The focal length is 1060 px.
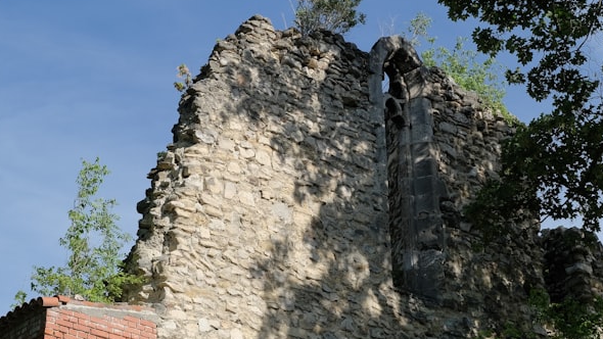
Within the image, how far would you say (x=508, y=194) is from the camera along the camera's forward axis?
13020 millimetres

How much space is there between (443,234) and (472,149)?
166cm

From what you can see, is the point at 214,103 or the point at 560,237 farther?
the point at 560,237

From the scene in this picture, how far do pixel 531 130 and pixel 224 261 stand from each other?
4.70 meters

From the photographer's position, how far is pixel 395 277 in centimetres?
1272

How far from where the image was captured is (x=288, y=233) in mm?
11262

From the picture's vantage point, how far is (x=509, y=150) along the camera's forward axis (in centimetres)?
1344

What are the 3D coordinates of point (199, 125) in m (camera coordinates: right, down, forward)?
(-1.05, -0.46, 11.01)

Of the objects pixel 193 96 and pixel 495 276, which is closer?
pixel 193 96

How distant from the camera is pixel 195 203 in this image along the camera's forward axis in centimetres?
1056

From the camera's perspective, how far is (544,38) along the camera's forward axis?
13.8 metres

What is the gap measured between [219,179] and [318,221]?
1.33 meters

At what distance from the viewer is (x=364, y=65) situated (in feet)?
43.1

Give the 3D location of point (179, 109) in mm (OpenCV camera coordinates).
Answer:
(-1305, -640, 11373)

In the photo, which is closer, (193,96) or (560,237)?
(193,96)

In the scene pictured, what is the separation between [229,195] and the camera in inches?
429

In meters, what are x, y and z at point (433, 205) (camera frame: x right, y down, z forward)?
(1.62, 0.44, 12.99)

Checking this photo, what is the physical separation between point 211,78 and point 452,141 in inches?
153

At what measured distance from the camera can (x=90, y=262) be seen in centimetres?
1526

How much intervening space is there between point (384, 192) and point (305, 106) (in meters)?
1.38

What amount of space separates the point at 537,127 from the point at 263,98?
3.64m
